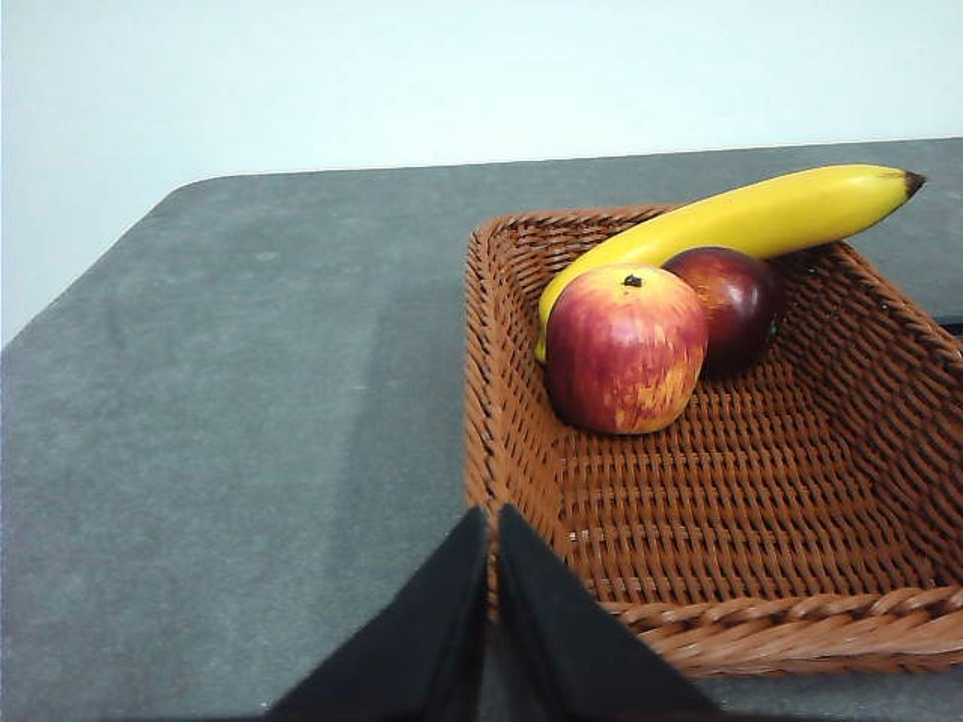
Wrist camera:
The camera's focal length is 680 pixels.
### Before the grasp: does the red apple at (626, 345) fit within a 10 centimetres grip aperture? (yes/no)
Yes.

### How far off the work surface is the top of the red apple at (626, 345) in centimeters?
Measured up from the work surface, the highest point of the red apple at (626, 345) is at 8.1 centimetres.

